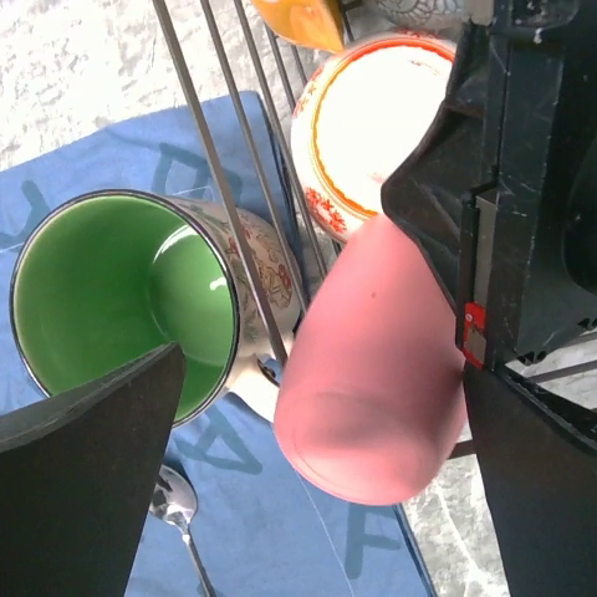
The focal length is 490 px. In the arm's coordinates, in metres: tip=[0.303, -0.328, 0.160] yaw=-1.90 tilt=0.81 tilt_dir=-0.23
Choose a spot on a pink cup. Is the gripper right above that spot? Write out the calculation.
Pink cup: at (371, 409)
Going straight down, the gripper lands at: (321, 359)
Offset right in the image ≈ 0.016 m
Offset up in the image ≈ -0.013 m
Image right, in the arm's axes = (cos(yaw), sin(yaw)) = (cos(-1.90), sin(-1.90)) = (-0.323, -0.946)
Image up, in the arm's axes = (-sin(yaw), cos(yaw)) = (0.946, -0.323)
Move = offset right * image right + offset up * image up = 0.016 * (-0.323, -0.946) + (-0.013) * (0.946, -0.323) = (-0.017, -0.011) m
New position = tip + move = (0.303, -0.328) + (-0.017, -0.011) = (0.286, -0.339) m
Distance to move = sqrt((-0.017)^2 + (-0.011)^2) = 0.02025 m
Lined up (within 0.02 m)? 0.02025 >= 0.02, so no
